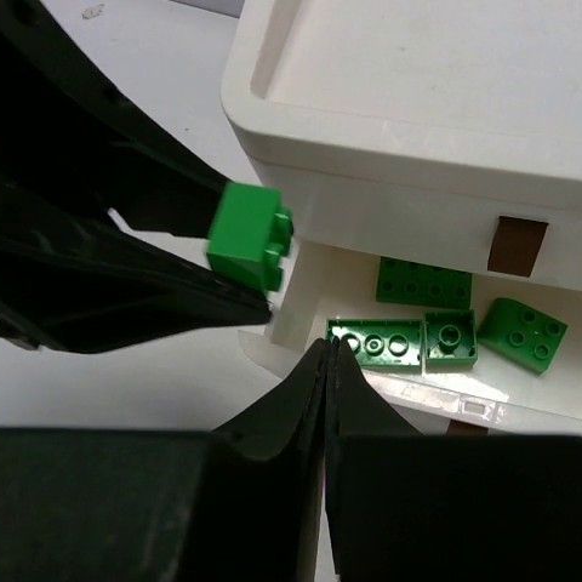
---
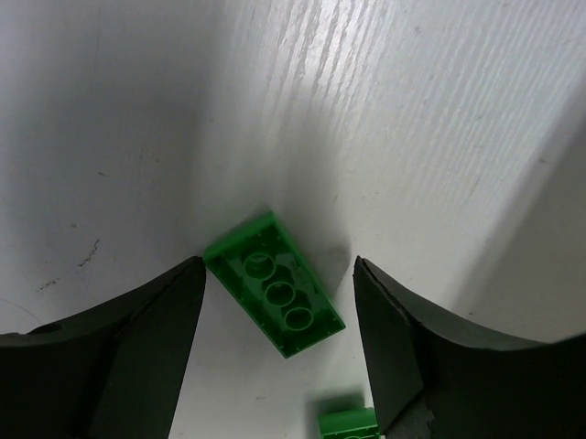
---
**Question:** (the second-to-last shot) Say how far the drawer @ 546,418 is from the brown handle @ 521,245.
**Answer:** Around 3 in.

